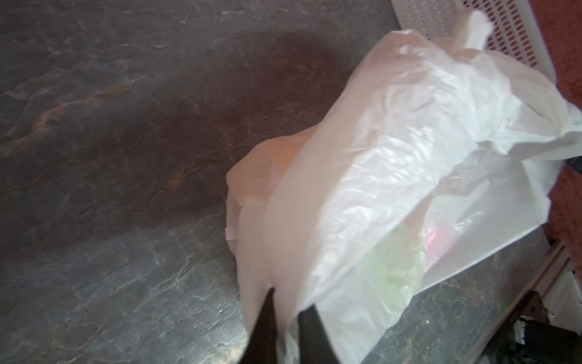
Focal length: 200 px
From the look of it, pixel column 355, row 26 is 355 millimeters from the camera.
Ranking pixel column 373, row 153 and pixel column 175, row 172 by depth, the farther comes out as pixel column 175, row 172.
Looking through the camera, pixel column 372, row 174 is about 67 millimeters away.
Pixel column 318, row 21 sits deeper in the scene than pixel column 179, row 38, by 89 millimeters.
